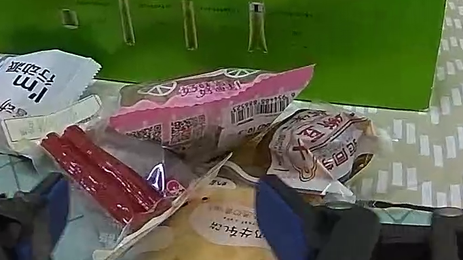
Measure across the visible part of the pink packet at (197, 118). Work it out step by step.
Physical span ≈ 7.0 cm
Edges: (121, 134), (294, 98)
Span in the image = √((294 − 121)² + (134 − 98)²) = 177 px
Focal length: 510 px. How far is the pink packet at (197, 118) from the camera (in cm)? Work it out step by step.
Depth = focal length × physical span ÷ span in the image = 510 × 7.0 ÷ 177 = 20.2 cm
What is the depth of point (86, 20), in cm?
29.2
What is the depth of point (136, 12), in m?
0.277
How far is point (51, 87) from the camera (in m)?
0.267
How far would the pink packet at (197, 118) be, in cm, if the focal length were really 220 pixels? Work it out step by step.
Depth = focal length × physical span ÷ span in the image = 220 × 7.0 ÷ 177 = 8.7 cm
